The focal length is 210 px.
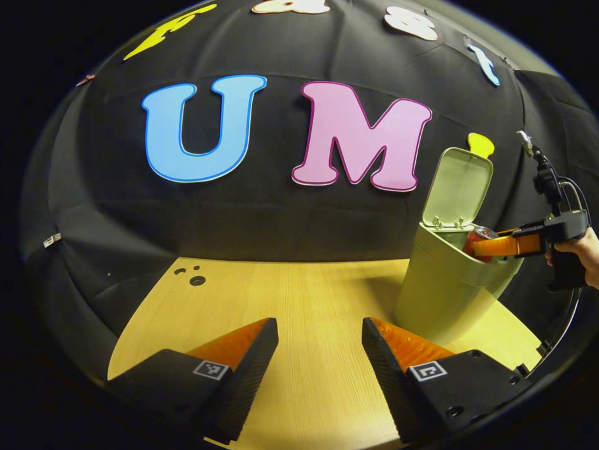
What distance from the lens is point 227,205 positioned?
509 millimetres

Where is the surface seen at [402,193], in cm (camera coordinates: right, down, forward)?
(27.8, -10.0, 49.8)

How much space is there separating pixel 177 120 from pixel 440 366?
0.585m

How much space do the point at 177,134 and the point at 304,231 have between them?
1.461 ft

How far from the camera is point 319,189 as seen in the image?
0.496 m

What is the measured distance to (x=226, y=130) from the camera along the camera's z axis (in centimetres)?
38.8

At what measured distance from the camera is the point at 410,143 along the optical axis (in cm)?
42.6

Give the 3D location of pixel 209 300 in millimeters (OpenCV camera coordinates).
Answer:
(-237, 216, 456)

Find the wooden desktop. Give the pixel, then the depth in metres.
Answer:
(293,314), 0.435 metres

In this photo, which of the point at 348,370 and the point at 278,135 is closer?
the point at 348,370

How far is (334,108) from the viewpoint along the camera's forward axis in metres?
0.387

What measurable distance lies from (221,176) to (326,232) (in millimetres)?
331

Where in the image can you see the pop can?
(479, 236)

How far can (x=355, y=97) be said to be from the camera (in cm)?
37.3

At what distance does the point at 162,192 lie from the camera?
46.3cm

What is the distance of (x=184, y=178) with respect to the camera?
438 mm

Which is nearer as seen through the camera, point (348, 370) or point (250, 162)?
point (348, 370)

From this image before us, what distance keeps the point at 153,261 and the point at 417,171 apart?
35.48 inches
